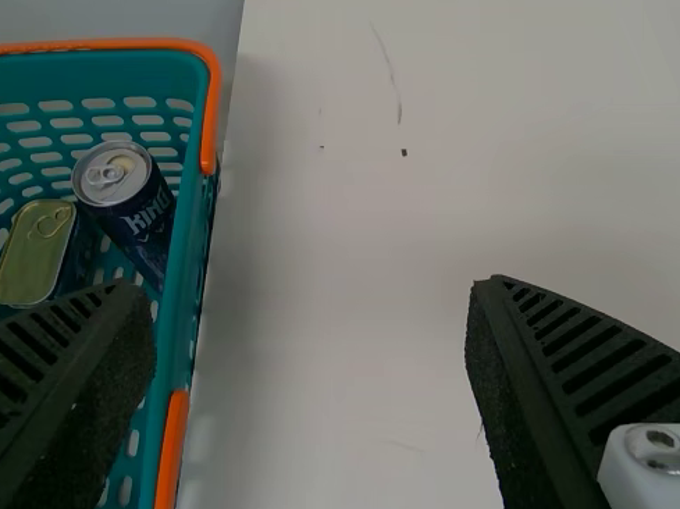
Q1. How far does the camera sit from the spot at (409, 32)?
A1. Looking through the camera, the spot at (409, 32) is about 43.1 cm away.

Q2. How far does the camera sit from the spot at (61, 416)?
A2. Looking through the camera, the spot at (61, 416) is about 8.0 cm away.

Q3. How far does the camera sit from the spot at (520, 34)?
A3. Looking through the camera, the spot at (520, 34) is about 42.6 cm away.

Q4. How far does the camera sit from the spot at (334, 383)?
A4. Looking through the camera, the spot at (334, 383) is about 31.3 cm away.

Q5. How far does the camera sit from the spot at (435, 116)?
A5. Looking through the camera, the spot at (435, 116) is about 39.4 cm away.

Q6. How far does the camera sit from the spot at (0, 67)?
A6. Looking through the camera, the spot at (0, 67) is about 39.2 cm away.

